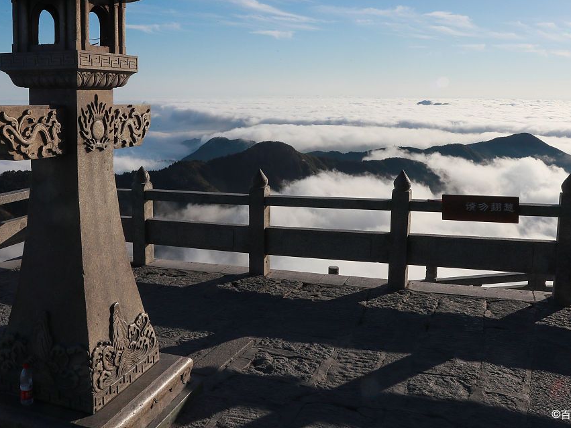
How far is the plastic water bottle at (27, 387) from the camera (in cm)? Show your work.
Endpoints: (26, 363), (26, 405)
Real size ≈ 35.5 cm
Size in pixels = 405 − 363 = 42 px
Focal length ≈ 540 px
Depth = focal length × real size / size in pixels = 540 × 35.5 / 42 = 456.4 cm
